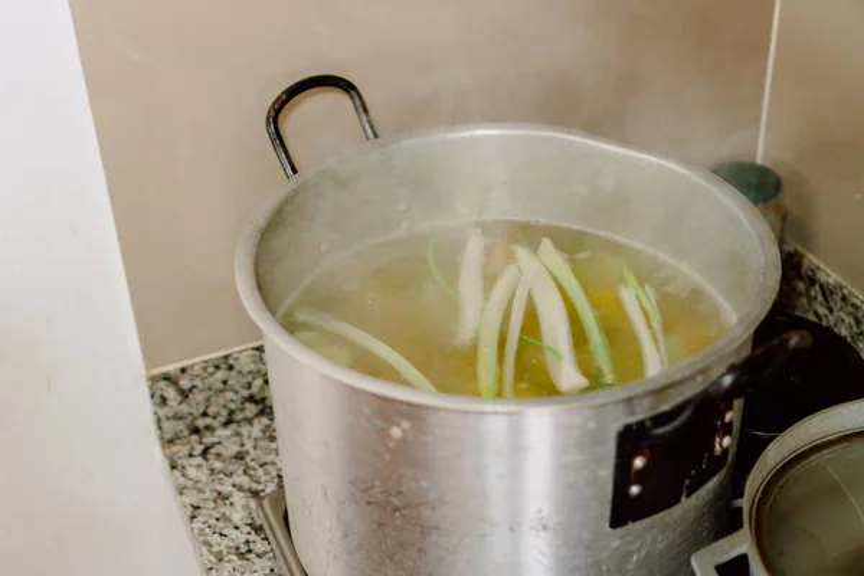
Question: Tell me if the onion slice at pixel (x=552, y=323) would slide into a 5 centimetres opening without touching the sides. Return a boolean.
Answer: true

Question: What would a ruler say the metal pot rim at pixel (x=477, y=403) is, lengthwise? Round it.
Answer: 32 centimetres or so.

Question: Looking at this photo, is the metal pot rim at pixel (x=477, y=403) or the metal lid at pixel (x=750, y=180) farther from where the picture was taken?
Answer: The metal lid, I'd say.

